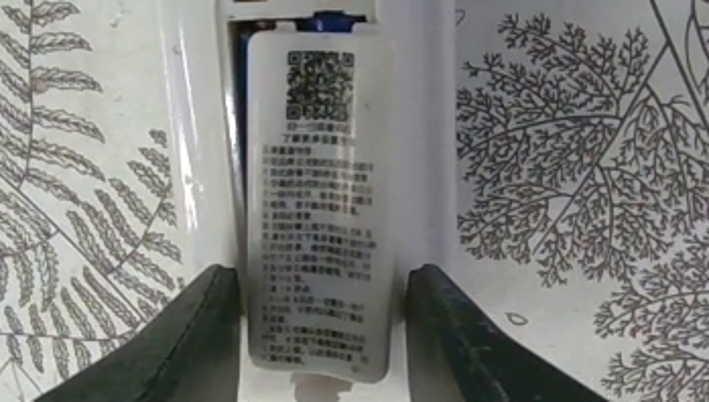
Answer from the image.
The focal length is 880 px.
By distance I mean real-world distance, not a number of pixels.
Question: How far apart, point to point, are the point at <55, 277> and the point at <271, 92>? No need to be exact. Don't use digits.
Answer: seven centimetres

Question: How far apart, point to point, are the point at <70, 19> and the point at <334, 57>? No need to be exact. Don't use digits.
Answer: six centimetres

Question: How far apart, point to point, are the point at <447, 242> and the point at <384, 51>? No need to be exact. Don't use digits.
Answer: five centimetres

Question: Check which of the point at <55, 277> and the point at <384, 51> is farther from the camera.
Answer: the point at <55, 277>

